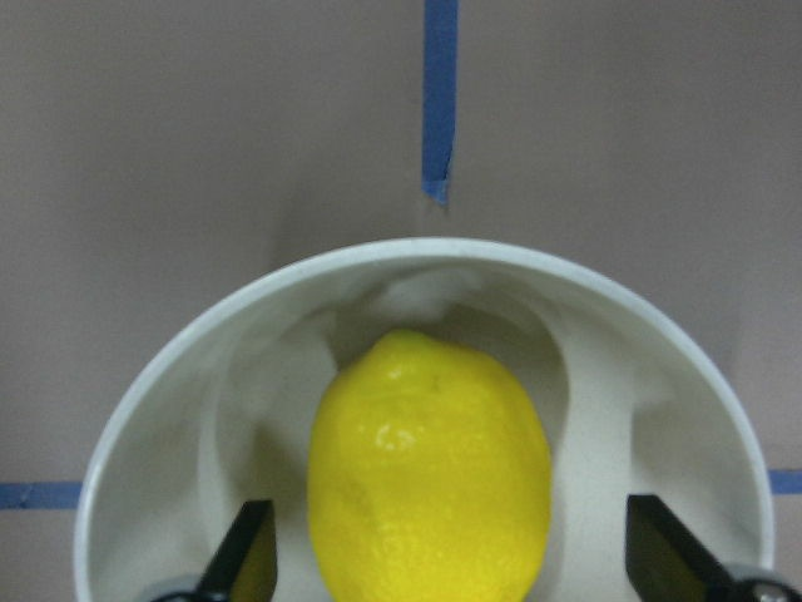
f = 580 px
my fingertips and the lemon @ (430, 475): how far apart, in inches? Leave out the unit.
1.0
